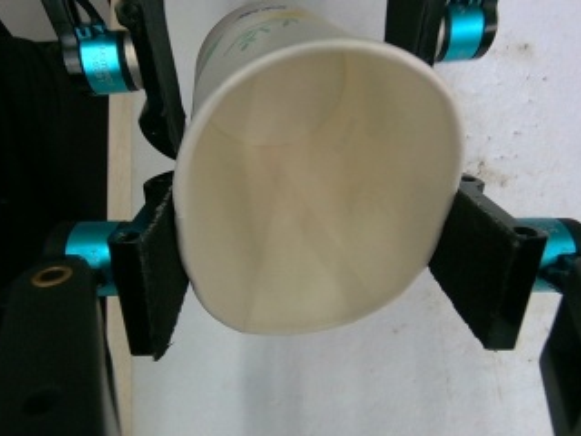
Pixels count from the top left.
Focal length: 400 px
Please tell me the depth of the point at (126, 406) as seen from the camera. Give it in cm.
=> 17.0 centimetres
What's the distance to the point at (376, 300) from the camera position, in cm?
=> 10.3 centimetres
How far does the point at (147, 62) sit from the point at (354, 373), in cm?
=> 15.1 centimetres
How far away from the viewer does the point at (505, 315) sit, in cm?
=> 8.0 centimetres
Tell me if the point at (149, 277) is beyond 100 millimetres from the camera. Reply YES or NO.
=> NO
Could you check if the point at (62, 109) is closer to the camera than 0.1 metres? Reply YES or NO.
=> NO
